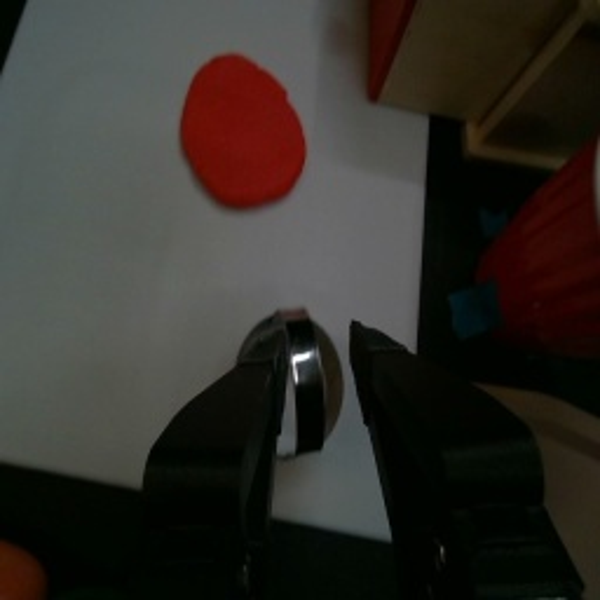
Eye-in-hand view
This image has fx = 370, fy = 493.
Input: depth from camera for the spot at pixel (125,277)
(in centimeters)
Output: 20.7cm
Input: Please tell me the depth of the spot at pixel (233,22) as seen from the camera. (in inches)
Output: 9.8in
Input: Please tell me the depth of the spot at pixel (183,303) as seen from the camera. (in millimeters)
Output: 209mm
